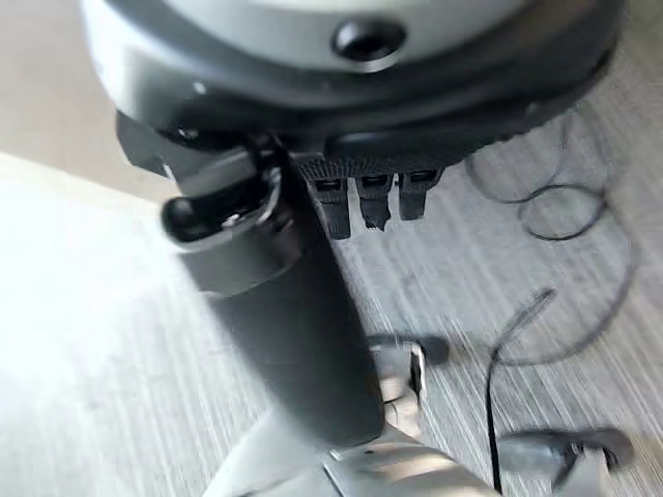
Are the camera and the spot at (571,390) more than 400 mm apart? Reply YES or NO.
YES
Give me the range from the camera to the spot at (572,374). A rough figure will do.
The spot at (572,374) appears at a camera distance of 525 mm.
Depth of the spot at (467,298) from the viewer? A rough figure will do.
The photo places the spot at (467,298) at a depth of 597 mm.
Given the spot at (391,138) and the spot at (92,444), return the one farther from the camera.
Between the spot at (391,138) and the spot at (92,444), the greater distance from the camera belongs to the spot at (92,444).
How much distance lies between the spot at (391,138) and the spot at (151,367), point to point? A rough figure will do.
Straight-line distance, the spot at (391,138) to the spot at (151,367): 956 mm.
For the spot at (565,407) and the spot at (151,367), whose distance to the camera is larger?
Checking the spot at (565,407) against the spot at (151,367), the farther from the camera turns out to be the spot at (151,367).
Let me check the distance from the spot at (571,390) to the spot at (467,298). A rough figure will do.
distance from the spot at (571,390) to the spot at (467,298) is roughly 215 mm
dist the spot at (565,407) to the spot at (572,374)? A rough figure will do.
Going straight from the spot at (565,407) to the spot at (572,374) covers 56 mm.
